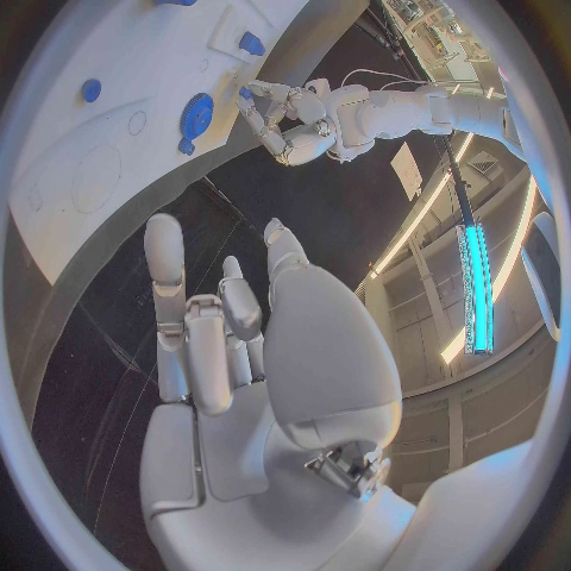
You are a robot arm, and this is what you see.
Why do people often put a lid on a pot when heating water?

The lid keeps heat in, so the water boils sooner.

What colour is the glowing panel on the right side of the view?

Bright cyan blue

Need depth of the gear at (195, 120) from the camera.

16.0cm

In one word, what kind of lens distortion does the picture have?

Fisheye

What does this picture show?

A fisheye view from a robot's wrist shows a pale robotic hand in front, with another robot arm reaching toward blue parts on a white surface.

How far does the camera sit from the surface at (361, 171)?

85.7cm

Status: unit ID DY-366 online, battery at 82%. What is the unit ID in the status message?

DY-366

